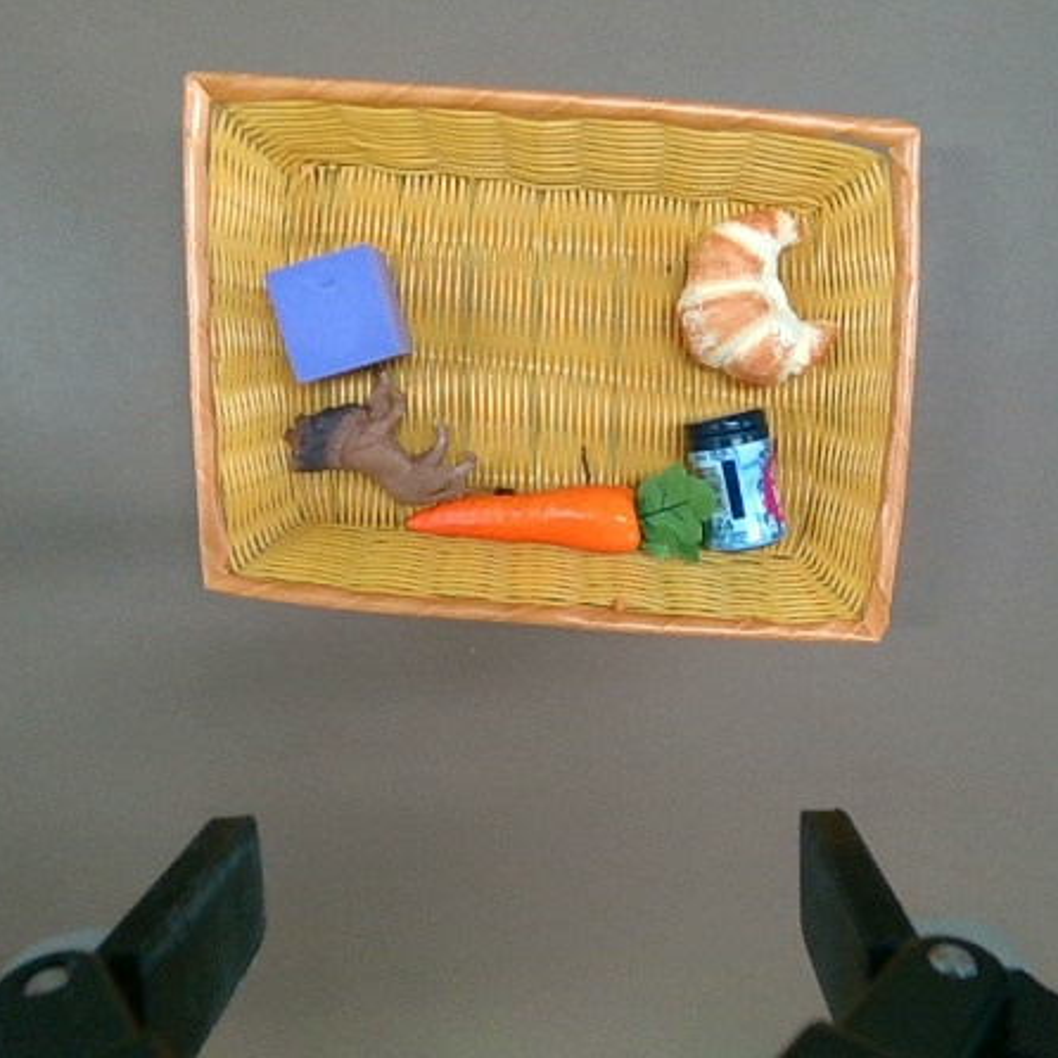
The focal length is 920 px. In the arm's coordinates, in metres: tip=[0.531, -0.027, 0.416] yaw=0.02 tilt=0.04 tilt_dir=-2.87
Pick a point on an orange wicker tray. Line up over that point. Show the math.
Orange wicker tray: at (544, 107)
Spot straight below the gripper: (593, 512)
Offset right in the picture ≈ -0.023 m
Offset up in the picture ≈ 0.220 m
Picture right, in the arm's axes = (cos(yaw), sin(yaw)) = (cos(0.02), sin(0.02)) = (1.000, 0.020)
Picture up, in the arm's axes = (-sin(yaw), cos(yaw)) = (-0.020, 1.000)
Move = offset right * picture right + offset up * picture up = -0.023 * (1.000, 0.020) + 0.220 * (-0.020, 1.000) = (-0.027, 0.220) m
Goal = tip + move = (0.531, -0.027) + (-0.027, 0.220) = (0.504, 0.193) m
Distance to move = sqrt((-0.027)^2 + 0.220^2) = 0.222 m
Lined up already (within 0.02 m)? 0.222 >= 0.02, so no
